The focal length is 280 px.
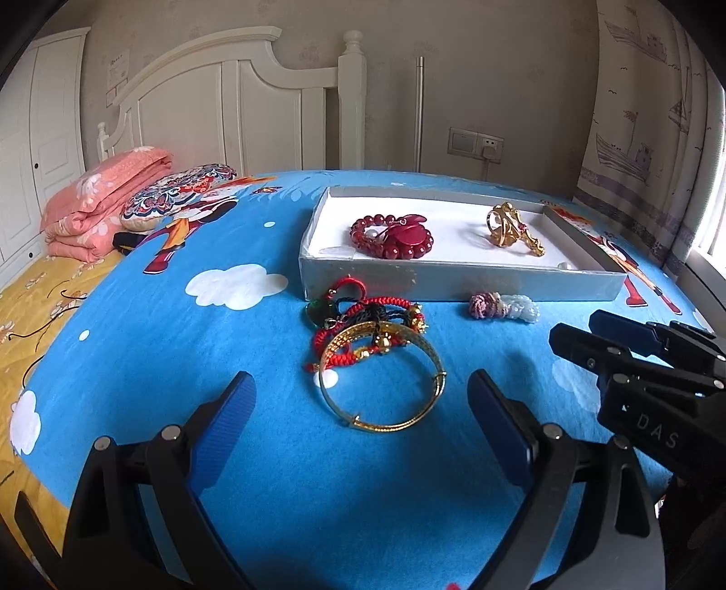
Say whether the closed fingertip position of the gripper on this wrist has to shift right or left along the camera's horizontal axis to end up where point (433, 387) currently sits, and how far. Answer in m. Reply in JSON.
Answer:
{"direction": "right", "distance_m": 0.036}

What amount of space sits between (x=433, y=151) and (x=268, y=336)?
2.713ft

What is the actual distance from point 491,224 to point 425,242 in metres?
0.11

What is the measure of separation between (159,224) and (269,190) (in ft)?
0.58

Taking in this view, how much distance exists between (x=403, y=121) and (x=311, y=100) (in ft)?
0.96

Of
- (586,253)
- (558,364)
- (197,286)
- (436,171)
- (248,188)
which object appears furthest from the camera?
(436,171)

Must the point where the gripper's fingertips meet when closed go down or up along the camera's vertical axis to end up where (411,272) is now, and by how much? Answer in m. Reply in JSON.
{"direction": "up", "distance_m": 0.051}

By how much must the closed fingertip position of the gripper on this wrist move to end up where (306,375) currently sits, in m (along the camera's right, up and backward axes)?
(-0.029, -0.005, -0.009)

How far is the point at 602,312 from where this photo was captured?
0.14m

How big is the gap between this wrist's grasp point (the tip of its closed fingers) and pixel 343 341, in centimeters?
2.3

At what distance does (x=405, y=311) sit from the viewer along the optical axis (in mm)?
169

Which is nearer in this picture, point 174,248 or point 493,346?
point 493,346

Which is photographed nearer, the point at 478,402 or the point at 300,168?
the point at 478,402

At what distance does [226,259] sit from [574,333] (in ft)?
0.89

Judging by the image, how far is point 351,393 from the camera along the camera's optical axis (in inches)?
5.19

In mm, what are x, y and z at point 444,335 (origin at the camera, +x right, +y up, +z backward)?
(50, -22, -164)

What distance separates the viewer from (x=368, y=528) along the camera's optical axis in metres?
0.08

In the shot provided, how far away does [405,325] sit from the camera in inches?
6.40

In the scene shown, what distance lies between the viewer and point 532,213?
0.31m

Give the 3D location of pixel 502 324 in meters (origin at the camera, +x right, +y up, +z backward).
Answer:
(0.095, -0.017, -0.171)

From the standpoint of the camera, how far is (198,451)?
6.3 centimetres

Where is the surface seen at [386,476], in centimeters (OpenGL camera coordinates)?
(1.0, -7.3, -9.8)

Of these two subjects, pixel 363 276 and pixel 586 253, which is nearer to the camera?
pixel 363 276

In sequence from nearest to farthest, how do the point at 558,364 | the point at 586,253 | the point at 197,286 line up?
1. the point at 558,364
2. the point at 197,286
3. the point at 586,253

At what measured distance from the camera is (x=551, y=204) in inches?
17.79

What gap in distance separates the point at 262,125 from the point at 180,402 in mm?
947

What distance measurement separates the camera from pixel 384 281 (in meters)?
0.18
